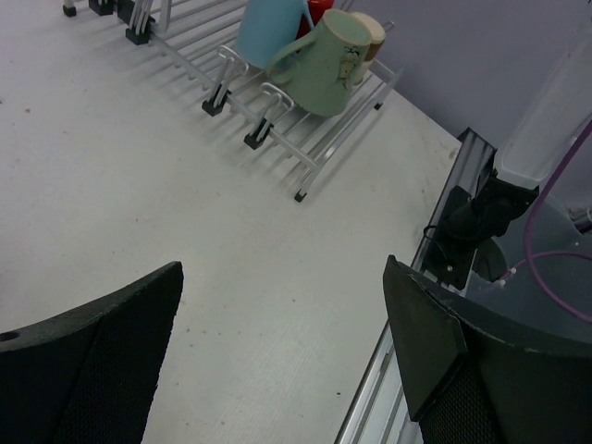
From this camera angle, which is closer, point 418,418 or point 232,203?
point 418,418

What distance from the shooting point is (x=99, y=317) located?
8.8 cm

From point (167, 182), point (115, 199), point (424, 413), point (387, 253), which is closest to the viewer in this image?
point (424, 413)

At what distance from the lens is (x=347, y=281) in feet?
1.532

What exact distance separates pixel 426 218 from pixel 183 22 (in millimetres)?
509

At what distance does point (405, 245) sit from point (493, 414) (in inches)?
18.95

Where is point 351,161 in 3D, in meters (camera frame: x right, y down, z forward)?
(0.081, -0.102, 0.582)

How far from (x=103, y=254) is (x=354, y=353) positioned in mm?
297

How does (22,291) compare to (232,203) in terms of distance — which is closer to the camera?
(22,291)

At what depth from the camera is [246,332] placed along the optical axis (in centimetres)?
38.7

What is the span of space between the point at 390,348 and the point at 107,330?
1.329ft

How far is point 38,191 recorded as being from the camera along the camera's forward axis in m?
0.372

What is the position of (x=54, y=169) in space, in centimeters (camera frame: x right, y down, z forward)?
(-27.0, -6.0, 38.9)

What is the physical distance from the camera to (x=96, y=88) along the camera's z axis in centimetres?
45.9

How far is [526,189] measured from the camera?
0.440 metres

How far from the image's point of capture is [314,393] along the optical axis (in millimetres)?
383

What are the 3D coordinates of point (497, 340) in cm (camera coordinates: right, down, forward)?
(3.8, 2.3, 7.0)

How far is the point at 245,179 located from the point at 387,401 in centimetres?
32.1

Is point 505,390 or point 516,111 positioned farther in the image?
point 516,111

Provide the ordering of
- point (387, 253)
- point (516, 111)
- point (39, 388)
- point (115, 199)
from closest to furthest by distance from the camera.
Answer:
point (39, 388)
point (115, 199)
point (387, 253)
point (516, 111)

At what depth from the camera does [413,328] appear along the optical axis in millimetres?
113

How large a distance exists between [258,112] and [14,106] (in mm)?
299

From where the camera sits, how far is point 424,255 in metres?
0.540
